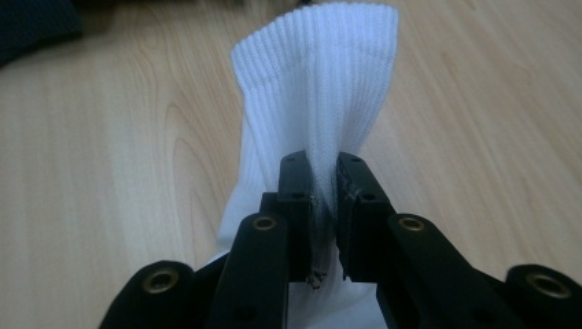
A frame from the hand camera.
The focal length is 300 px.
> Which is the far one, the surface at (143, 222) or the surface at (556, 21)?
Farther: the surface at (556, 21)
> What is the true 3D distance from the surface at (65, 154) to the surface at (405, 19)?
roughly 287 mm
> Which is closest to the camera between the surface at (137, 154) and the surface at (405, 19)?
The surface at (137, 154) is closer.
> quick q: the surface at (65, 154) under 400 mm from the cam? Return a boolean.
True
> Find the distance between the surface at (401, 136) and the surface at (143, 222).
About 188 mm.
